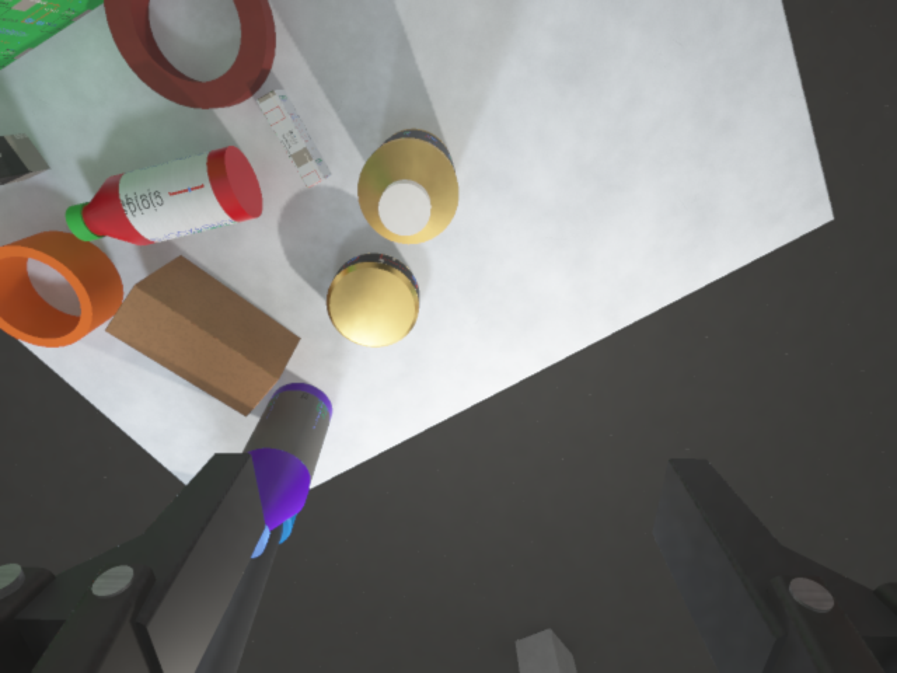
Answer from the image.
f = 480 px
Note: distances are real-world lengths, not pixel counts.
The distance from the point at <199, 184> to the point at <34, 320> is 22.9 centimetres.
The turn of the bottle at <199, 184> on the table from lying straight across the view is 13°.
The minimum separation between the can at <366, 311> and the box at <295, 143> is 7.2 centimetres.
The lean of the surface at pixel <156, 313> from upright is 90°.
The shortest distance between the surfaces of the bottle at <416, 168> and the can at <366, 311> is 4.5 centimetres.
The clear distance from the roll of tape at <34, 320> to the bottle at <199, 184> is 2.2 centimetres.
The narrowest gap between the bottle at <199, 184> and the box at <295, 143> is 3.7 centimetres.
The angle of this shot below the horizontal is 63°.
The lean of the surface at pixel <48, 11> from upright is 0°.
